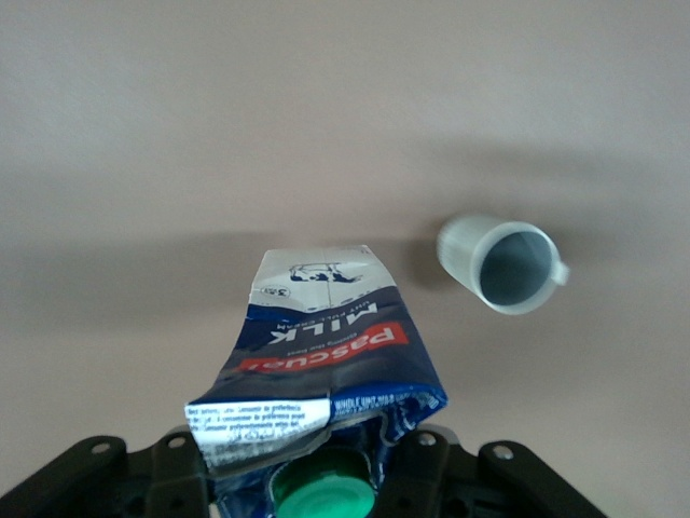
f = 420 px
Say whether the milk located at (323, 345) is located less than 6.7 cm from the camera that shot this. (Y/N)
N.

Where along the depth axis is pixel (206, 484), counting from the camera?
It's about 0.092 m away.

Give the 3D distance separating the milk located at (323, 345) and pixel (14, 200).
Close to 0.393 m.

